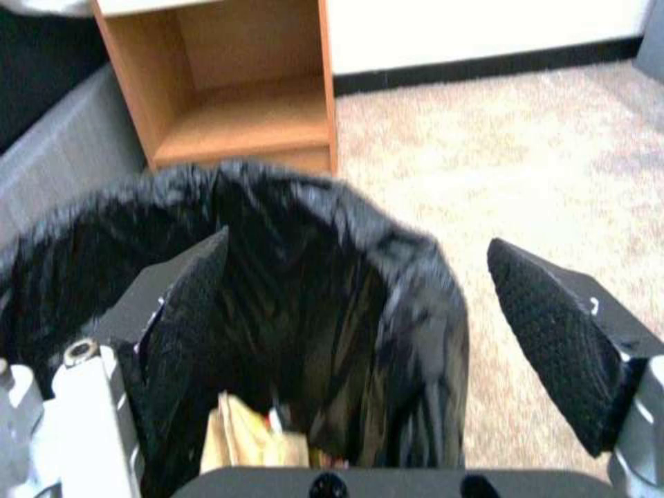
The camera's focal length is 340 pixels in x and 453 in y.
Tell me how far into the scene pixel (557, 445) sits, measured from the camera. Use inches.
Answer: roughly 14 in
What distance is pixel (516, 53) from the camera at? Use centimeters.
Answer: roughly 92 cm
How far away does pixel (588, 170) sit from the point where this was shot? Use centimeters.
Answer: roughly 65 cm
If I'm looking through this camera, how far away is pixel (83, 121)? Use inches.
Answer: roughly 24 in
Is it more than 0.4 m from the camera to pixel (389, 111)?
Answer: yes
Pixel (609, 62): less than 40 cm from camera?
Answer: no
